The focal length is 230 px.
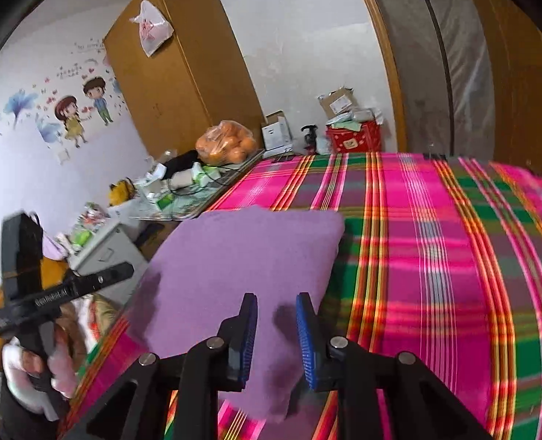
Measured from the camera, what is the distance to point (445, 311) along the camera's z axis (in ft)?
0.431

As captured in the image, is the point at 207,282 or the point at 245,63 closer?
the point at 207,282

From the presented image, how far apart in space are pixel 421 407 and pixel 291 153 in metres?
1.531

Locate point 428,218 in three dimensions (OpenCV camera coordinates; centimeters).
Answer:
(18.8, -0.6, 22.1)

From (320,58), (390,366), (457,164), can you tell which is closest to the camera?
(390,366)

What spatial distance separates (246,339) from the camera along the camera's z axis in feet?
0.256

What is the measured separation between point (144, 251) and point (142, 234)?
0.130 metres

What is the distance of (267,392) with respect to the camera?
106mm

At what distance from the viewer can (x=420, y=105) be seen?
118.8 cm

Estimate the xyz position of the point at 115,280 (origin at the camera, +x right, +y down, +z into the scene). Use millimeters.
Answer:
(-155, 56, 178)

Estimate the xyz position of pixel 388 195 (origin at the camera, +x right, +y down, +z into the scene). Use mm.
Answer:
(163, -37, 282)

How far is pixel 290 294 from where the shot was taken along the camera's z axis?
15.1cm

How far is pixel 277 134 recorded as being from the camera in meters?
1.519

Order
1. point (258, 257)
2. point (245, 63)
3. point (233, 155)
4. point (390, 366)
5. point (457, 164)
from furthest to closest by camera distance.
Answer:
point (245, 63), point (233, 155), point (457, 164), point (258, 257), point (390, 366)

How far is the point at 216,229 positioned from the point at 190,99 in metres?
1.218

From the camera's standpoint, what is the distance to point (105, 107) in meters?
1.247

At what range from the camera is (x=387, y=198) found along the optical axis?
27.8cm

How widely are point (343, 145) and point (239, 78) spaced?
0.864m

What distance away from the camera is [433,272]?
6.51 inches

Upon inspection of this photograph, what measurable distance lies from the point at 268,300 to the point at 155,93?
1.581m

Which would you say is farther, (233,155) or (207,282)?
(233,155)

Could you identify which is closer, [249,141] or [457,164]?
[457,164]

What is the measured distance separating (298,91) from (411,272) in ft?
5.052
